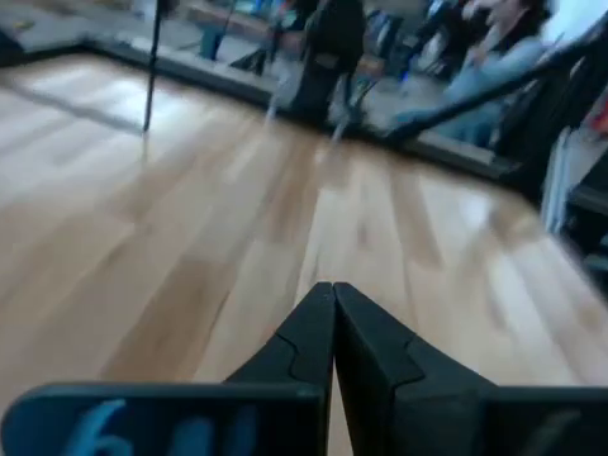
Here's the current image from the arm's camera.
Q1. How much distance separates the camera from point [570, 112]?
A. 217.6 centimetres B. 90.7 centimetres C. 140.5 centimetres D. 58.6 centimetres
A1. D

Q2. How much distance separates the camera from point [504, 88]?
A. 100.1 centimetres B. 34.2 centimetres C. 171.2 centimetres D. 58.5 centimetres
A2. D

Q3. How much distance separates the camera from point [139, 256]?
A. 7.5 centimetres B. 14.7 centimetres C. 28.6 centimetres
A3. C

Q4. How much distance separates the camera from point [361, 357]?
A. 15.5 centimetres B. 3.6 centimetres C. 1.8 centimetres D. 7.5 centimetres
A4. D

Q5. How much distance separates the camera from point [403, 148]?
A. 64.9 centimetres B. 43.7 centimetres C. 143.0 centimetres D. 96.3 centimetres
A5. A

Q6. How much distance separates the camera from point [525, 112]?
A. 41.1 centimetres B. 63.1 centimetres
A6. B

